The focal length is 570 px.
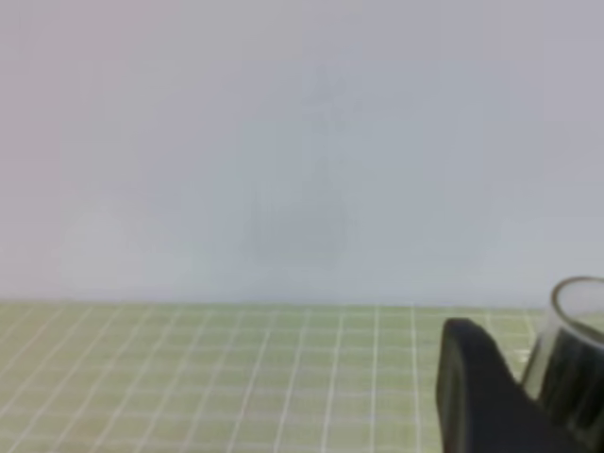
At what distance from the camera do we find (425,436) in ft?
1.84

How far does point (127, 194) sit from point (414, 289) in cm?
41.0

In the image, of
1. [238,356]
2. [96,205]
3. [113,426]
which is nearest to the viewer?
[113,426]

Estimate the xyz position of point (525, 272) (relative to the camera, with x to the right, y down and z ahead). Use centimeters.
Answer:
(28.8, 3.6, 71.5)

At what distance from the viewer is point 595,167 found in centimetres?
63.9

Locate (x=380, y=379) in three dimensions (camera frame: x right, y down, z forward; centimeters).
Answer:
(9.9, 15.3, 64.3)

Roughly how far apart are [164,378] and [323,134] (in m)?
0.34

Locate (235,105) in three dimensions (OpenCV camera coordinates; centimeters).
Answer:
(-6.8, -16.6, 68.9)

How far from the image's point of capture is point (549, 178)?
655 mm

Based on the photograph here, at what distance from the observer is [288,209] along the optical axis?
2.438 feet

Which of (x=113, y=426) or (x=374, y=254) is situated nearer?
(x=113, y=426)

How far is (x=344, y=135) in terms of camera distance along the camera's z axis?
0.68 meters

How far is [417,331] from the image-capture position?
2.362ft

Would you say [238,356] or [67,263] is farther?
[67,263]

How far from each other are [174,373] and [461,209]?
39.6 centimetres

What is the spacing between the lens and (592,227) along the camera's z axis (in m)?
0.67

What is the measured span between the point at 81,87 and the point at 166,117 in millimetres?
112

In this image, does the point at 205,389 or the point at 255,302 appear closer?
the point at 205,389

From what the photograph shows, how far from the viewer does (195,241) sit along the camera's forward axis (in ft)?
2.65

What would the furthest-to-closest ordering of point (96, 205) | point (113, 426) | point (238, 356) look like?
point (96, 205) → point (238, 356) → point (113, 426)

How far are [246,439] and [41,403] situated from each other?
0.25 meters

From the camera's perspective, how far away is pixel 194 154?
74.6cm

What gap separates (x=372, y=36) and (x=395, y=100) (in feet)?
0.24
